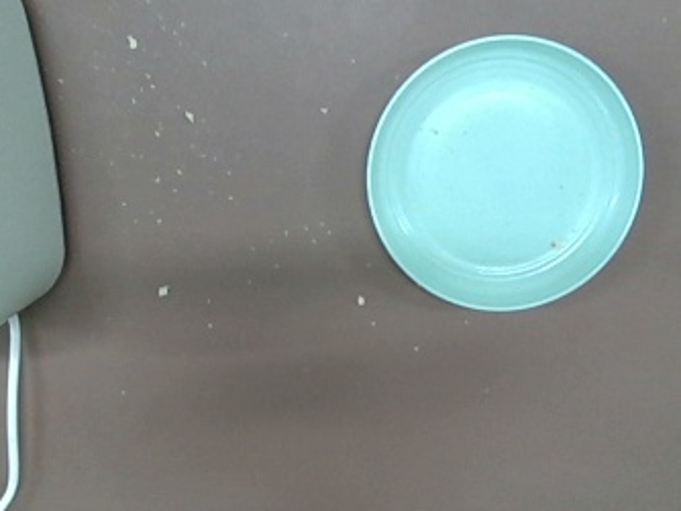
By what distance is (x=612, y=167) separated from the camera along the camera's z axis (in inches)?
22.53

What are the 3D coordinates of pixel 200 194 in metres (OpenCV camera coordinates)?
(-0.104, -0.046, 0.593)

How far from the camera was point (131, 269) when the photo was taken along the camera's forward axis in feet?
1.988

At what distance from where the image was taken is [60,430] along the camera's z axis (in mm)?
636

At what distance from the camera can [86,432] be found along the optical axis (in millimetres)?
637

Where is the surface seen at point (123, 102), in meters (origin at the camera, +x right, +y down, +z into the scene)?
(-0.158, -0.112, 0.578)

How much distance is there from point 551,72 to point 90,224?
35.7 centimetres

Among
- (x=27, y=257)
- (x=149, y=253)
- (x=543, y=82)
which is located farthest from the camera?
(x=149, y=253)

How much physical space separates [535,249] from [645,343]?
120 millimetres

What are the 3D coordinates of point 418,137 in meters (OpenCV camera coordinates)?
(0.057, -0.086, 0.576)

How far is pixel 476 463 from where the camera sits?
639 millimetres

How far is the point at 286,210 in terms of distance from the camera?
1.952ft

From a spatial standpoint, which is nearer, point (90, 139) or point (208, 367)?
point (90, 139)

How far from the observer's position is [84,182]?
1.939 ft

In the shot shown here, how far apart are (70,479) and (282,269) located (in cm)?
25.0

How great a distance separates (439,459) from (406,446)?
0.094ft

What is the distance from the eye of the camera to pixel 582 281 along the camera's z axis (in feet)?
1.913

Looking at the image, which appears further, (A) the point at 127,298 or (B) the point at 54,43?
(A) the point at 127,298

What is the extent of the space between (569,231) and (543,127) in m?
0.081

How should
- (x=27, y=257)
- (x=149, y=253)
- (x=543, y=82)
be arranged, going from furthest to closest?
(x=149, y=253) > (x=543, y=82) > (x=27, y=257)

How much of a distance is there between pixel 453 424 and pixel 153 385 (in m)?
0.240

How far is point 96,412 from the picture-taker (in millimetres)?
632
